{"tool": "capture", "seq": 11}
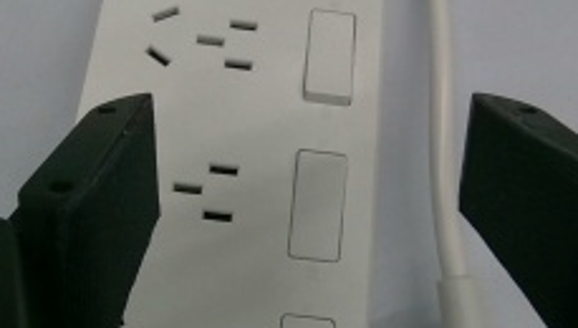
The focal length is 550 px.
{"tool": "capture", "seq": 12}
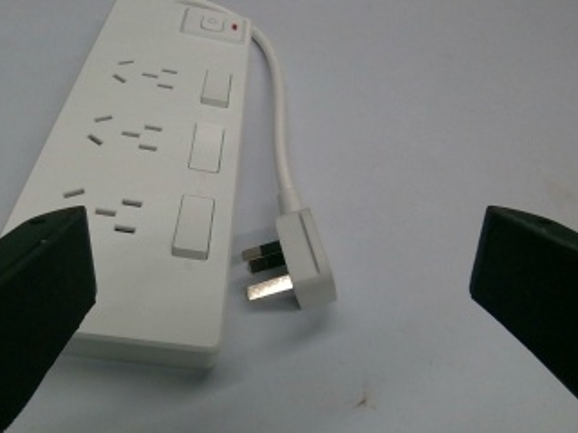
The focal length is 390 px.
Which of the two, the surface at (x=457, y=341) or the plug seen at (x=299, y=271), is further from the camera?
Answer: the surface at (x=457, y=341)
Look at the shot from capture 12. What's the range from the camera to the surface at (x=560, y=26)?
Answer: approximately 43.3 cm
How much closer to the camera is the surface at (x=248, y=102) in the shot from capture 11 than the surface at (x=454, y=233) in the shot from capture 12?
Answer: 7.2 cm
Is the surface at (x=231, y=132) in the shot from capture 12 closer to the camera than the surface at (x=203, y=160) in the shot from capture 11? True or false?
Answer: false
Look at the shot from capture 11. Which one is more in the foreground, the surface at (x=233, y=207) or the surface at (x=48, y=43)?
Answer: the surface at (x=233, y=207)
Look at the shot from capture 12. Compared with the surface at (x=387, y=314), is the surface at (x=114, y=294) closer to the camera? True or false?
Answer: true
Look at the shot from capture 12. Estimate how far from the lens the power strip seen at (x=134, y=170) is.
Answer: approximately 16.4 cm
